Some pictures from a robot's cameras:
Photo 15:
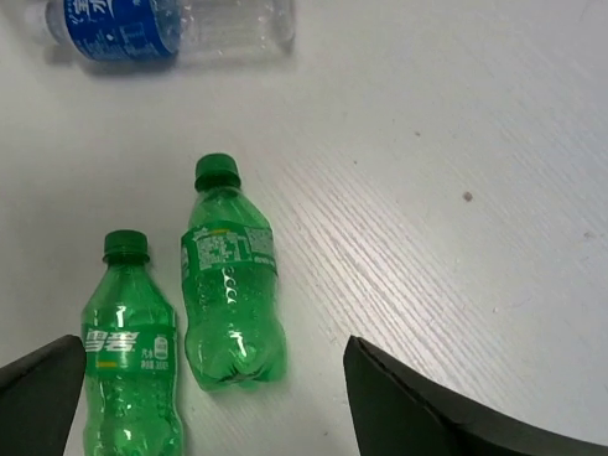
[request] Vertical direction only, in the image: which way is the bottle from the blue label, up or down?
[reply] down
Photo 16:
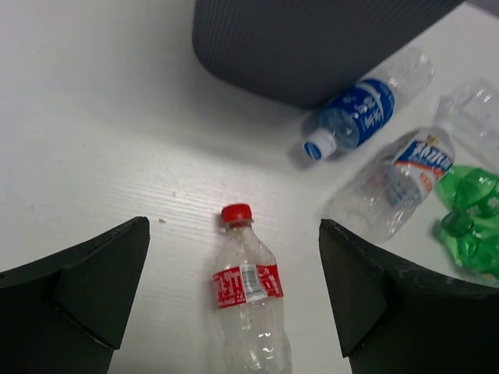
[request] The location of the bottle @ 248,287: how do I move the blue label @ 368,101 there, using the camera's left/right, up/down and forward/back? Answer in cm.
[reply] left: 13.2 cm, down: 17.7 cm, back: 7.9 cm
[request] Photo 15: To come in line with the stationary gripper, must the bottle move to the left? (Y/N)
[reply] N
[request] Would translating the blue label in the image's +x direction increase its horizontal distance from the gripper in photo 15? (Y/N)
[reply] N
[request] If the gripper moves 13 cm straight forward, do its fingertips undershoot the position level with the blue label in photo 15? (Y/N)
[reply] Y
